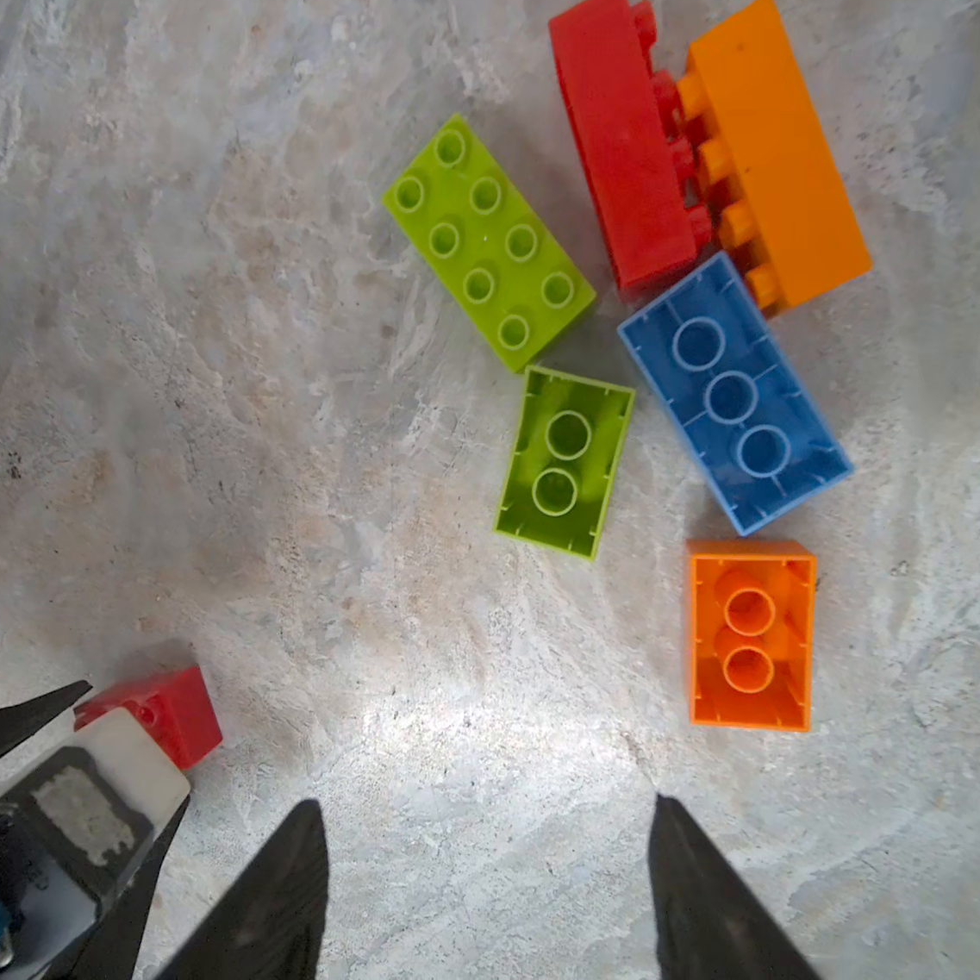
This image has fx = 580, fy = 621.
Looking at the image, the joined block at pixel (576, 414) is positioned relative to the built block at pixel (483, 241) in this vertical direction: down.
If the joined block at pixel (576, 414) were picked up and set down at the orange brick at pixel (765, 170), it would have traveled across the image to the right.
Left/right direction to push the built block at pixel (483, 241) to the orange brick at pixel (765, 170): right.
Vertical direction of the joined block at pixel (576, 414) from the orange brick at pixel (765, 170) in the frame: down
